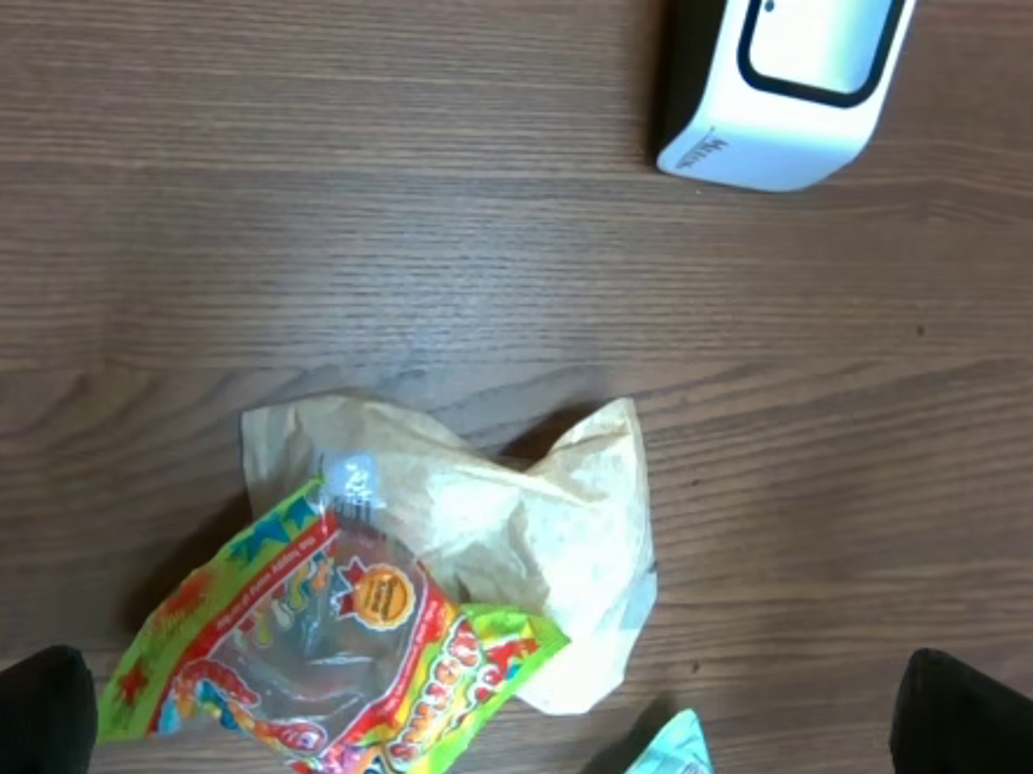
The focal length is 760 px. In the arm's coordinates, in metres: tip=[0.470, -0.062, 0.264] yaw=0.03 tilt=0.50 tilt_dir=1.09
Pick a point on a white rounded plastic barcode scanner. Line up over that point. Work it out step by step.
White rounded plastic barcode scanner: at (784, 61)
Spot straight below the gripper: (338, 489)
Error right in the picture ≈ 0.187 m
Error up in the picture ≈ 0.187 m
Picture right, in the arm's axes = (cos(yaw), sin(yaw)) = (cos(0.03), sin(0.03)) = (1.000, 0.030)
Picture up, in the arm's axes = (-sin(yaw), cos(yaw)) = (-0.030, 1.000)
Move = error right × picture right + error up × picture up = 0.187 × (1.000, 0.030) + 0.187 × (-0.030, 1.000) = (0.181, 0.193) m
Goal = tip + move = (0.470, -0.062) + (0.181, 0.193) = (0.651, 0.131) m
Length of the move = √(0.181² + 0.193²) = 0.265 m
Lined up before the move (within 0.02 m)? 0.265 ≥ 0.02, so no
